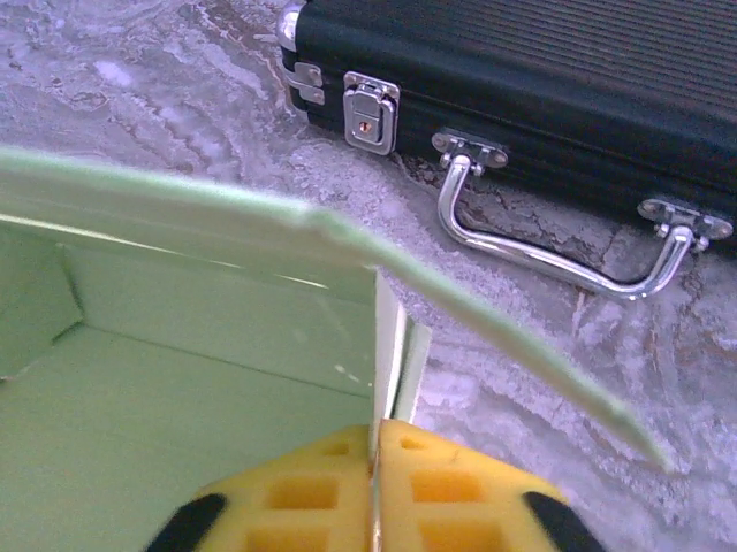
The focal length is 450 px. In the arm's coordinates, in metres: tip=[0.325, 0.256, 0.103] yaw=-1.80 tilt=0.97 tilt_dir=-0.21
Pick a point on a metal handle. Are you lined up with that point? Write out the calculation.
Metal handle: pixel (679, 236)
Going straight down, the gripper lands at: (383, 486)
Error right in the picture ~ 0.124 m
Error up in the picture ~ 0.088 m
Picture right, in the arm's axes = (cos(yaw), sin(yaw)) = (cos(-1.80), sin(-1.80)) = (-0.227, -0.974)
Picture up, in the arm's axes = (-sin(yaw), cos(yaw)) = (0.974, -0.227)
Move = error right * picture right + error up * picture up = 0.124 * (-0.227, -0.974) + 0.088 * (0.974, -0.227) = (0.058, -0.141) m
Goal = tip + move = (0.325, 0.256) + (0.058, -0.141) = (0.383, 0.115) m
Length of the move = sqrt(0.058**2 + (-0.141)**2) = 0.152 m
Lined up (within 0.02 m)? 0.152 >= 0.02, so no
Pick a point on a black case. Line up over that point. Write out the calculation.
Black case: pixel (605, 98)
Going straight down, the gripper lands at: (383, 486)
Error right in the picture ~ 0.091 m
Error up in the picture ~ 0.128 m
Picture right, in the arm's axes = (cos(yaw), sin(yaw)) = (cos(-1.80), sin(-1.80)) = (-0.227, -0.974)
Picture up, in the arm's axes = (-sin(yaw), cos(yaw)) = (0.974, -0.227)
Move = error right * picture right + error up * picture up = 0.091 * (-0.227, -0.974) + 0.128 * (0.974, -0.227) = (0.104, -0.118) m
Goal = tip + move = (0.325, 0.256) + (0.104, -0.118) = (0.429, 0.138) m
Length of the move = sqrt(0.104**2 + (-0.118)**2) = 0.157 m
Already lined up (within 0.02 m)? 0.157 >= 0.02, so no
